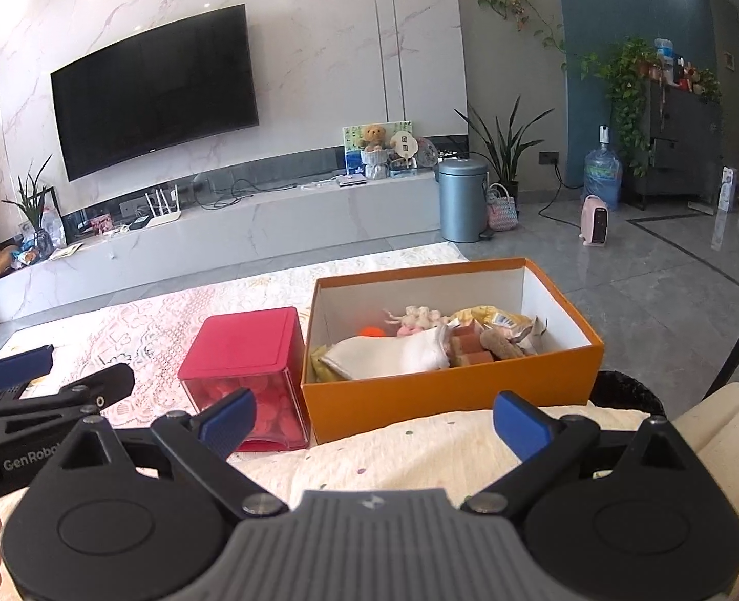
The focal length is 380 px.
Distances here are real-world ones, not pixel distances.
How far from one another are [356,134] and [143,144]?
1.143 metres

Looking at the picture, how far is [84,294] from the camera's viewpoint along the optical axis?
1765mm

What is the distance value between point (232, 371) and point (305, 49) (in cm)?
189.9

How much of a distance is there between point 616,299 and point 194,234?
1911 millimetres

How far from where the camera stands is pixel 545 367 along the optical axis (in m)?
0.316

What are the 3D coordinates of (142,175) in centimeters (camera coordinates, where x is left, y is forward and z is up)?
(126.4, 178.8, 69.1)

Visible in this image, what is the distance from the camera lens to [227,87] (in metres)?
1.594

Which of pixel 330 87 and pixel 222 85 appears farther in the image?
pixel 330 87

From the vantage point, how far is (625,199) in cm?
219.1

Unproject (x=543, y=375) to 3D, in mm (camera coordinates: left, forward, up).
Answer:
(-158, 321, -68)

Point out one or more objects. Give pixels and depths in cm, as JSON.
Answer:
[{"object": "cream speckled fabric", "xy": [433, 458], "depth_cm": 19.9}, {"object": "stiff orange cardboard box", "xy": [454, 392], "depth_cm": 32.2}, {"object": "pink knitted toy", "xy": [418, 316], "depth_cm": 49.6}, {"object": "folded white cloth", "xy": [393, 352], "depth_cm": 41.8}]

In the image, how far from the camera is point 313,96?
1.781 metres

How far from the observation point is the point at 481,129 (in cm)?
199.7

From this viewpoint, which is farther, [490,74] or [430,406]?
[490,74]

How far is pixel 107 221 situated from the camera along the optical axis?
1.847 m

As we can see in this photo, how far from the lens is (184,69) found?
58.96 inches

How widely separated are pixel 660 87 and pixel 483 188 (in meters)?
1.601

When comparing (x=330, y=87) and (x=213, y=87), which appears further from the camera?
(x=330, y=87)
